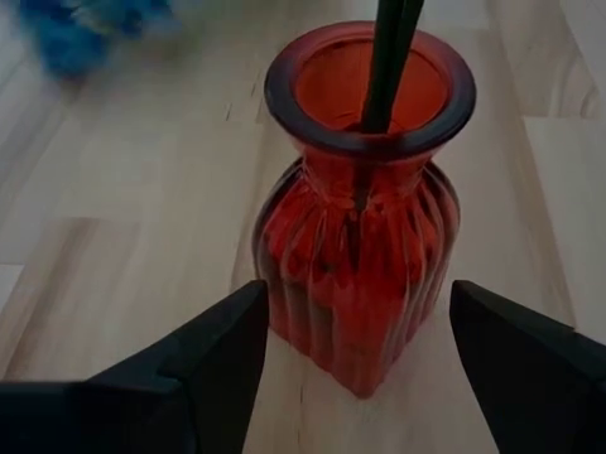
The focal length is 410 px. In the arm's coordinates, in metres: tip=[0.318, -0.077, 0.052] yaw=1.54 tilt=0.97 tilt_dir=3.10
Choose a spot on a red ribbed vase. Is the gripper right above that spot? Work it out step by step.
Red ribbed vase: pixel (359, 264)
Going straight down, the gripper lands at: (363, 301)
Error right in the picture ≈ -0.003 m
Error up in the picture ≈ 0.002 m
Picture right, in the arm's axes = (cos(yaw), sin(yaw)) = (cos(1.54), sin(1.54)) = (0.031, 1.000)
Picture up, in the arm's axes = (-sin(yaw), cos(yaw)) = (-1.000, 0.031)
Move = error right × picture right + error up × picture up = -0.003 × (0.031, 1.000) + 0.002 × (-1.000, 0.031) = (-0.002, -0.003) m
Goal = tip + move = (0.318, -0.077) + (-0.002, -0.003) = (0.316, -0.080) m
Length of the move = √((-0.002)² + (-0.003)²) = 0.004 m
Lined up (within 0.02 m)? 0.004 < 0.02, so yes
